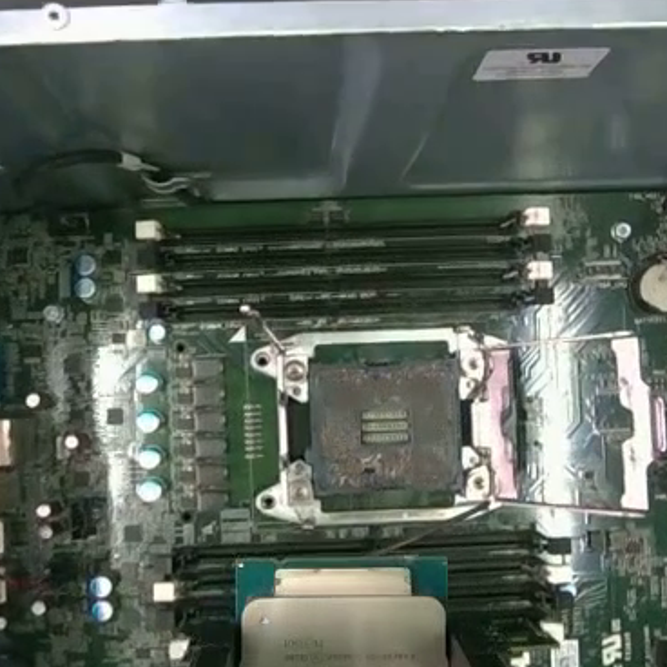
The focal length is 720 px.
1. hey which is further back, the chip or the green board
green board
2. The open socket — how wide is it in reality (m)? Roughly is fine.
0.09
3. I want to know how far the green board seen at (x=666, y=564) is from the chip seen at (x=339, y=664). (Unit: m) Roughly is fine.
0.20
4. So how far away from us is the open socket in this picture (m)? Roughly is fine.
0.28
